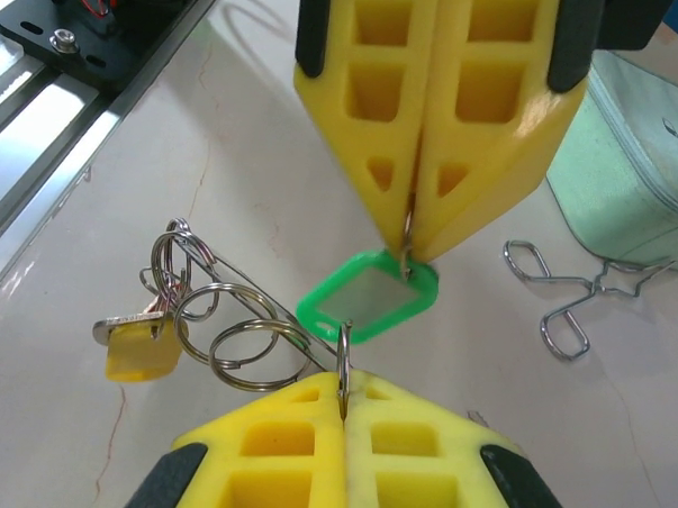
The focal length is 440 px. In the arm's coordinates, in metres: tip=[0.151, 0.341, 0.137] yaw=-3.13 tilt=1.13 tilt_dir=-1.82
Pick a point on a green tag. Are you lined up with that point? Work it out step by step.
Green tag: at (368, 297)
Spot straight below the gripper: (196, 461)
Error right in the picture ≈ 0.002 m
Error up in the picture ≈ 0.021 m
Picture right, in the arm's axes = (cos(yaw), sin(yaw)) = (cos(-3.13), sin(-3.13)) = (-1.000, -0.012)
Picture up, in the arm's axes = (-sin(yaw), cos(yaw)) = (0.012, -1.000)
Move = error right * picture right + error up * picture up = 0.002 * (-1.000, -0.012) + 0.021 * (0.012, -1.000) = (-0.002, -0.021) m
Target = tip + move = (0.151, 0.341) + (-0.002, -0.021) = (0.149, 0.320) m
Distance to move = sqrt((-0.002)^2 + (-0.021)^2) = 0.021 m
Lined up (within 0.02 m)? 0.021 >= 0.02, so no
